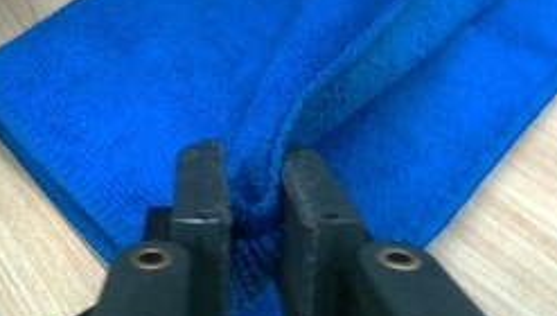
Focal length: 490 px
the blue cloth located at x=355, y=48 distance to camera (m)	0.142
